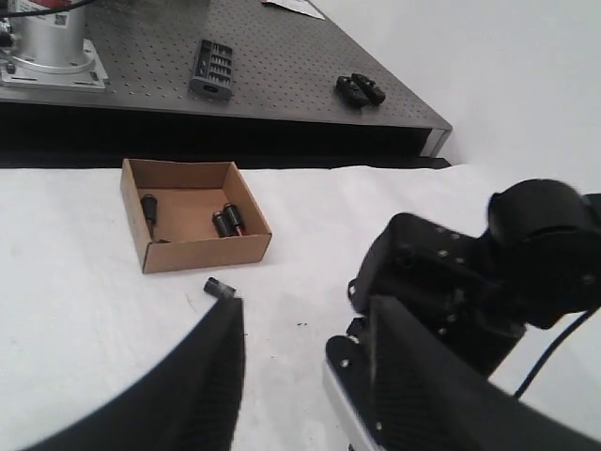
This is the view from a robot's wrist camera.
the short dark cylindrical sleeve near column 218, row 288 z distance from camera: 52.6 centimeters
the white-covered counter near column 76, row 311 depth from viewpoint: 46.1 centimeters
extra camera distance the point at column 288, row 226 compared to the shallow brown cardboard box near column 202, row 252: 13.8 centimeters
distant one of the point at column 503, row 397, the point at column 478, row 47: the point at column 478, row 47
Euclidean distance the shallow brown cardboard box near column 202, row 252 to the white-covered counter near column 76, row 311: 13.9 centimeters
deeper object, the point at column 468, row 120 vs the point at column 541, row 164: the point at column 468, row 120
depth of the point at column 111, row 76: 71.0 centimeters
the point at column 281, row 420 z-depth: 44.4 centimeters
